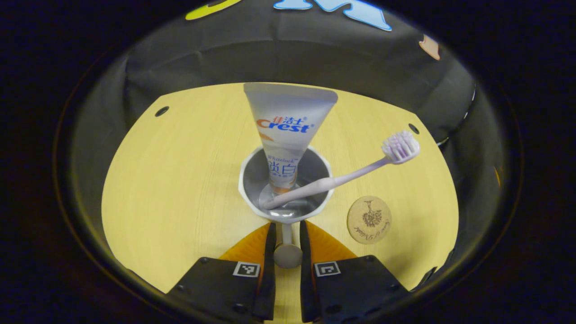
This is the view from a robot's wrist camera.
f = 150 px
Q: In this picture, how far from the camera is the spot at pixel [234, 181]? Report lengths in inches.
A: About 9.4in.
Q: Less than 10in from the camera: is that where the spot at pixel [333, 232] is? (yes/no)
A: Yes
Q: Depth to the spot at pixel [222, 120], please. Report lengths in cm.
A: I'd say 31.0cm.
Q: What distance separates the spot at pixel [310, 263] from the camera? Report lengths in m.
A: Looks like 0.072m.
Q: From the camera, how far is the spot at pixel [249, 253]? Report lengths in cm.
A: About 8.2cm from the camera.
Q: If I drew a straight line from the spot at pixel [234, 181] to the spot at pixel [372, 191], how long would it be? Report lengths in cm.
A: I get 26.7cm.
